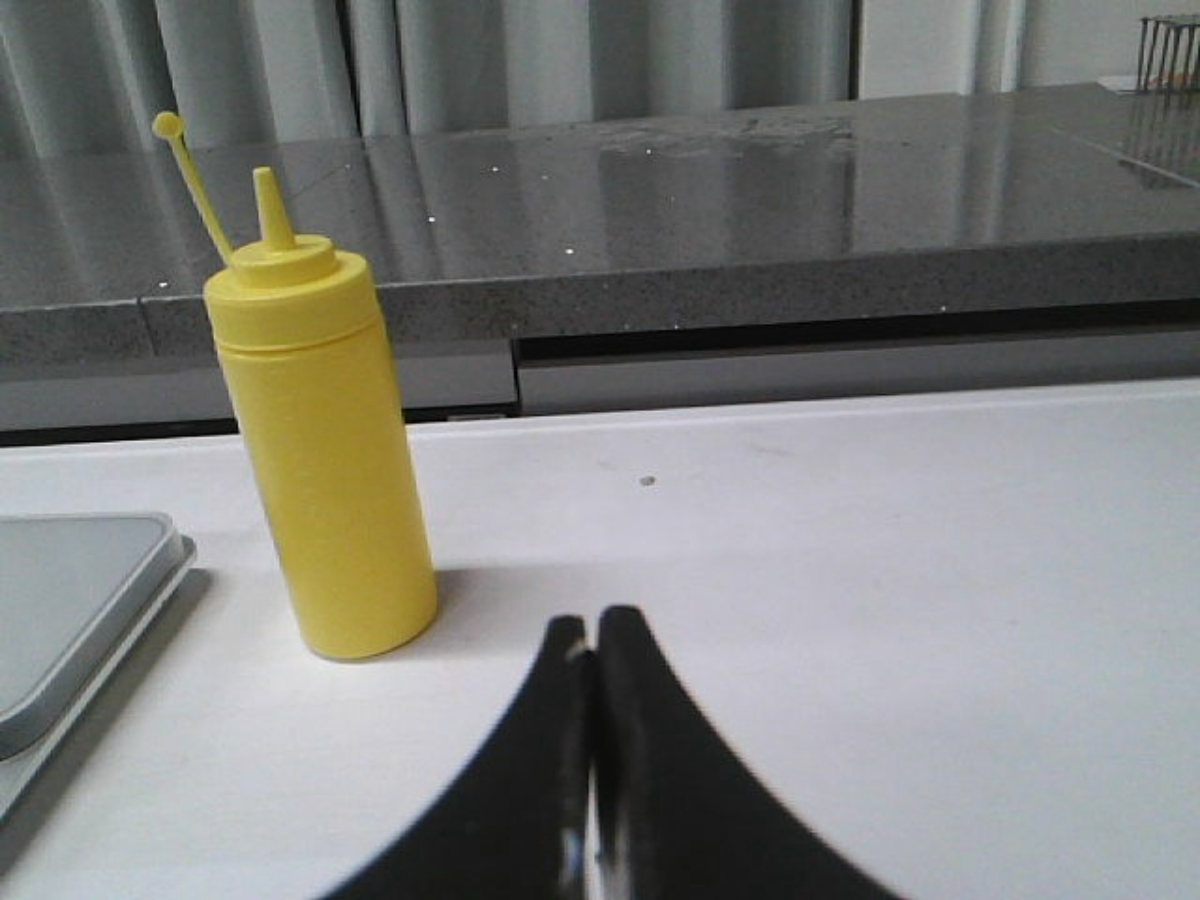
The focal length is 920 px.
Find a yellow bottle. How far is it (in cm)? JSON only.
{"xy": [323, 467], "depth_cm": 35.3}
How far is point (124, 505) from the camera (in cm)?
54.2
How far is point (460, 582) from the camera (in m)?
0.444
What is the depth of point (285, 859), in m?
0.312
